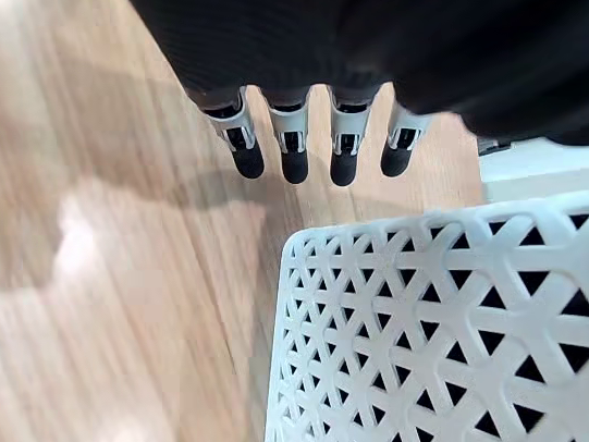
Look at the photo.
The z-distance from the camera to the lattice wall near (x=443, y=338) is 10.0 cm.
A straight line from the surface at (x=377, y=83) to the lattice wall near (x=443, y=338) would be 7.8 cm long.
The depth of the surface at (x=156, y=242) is 17.6 cm.
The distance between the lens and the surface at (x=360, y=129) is 13.7 cm.
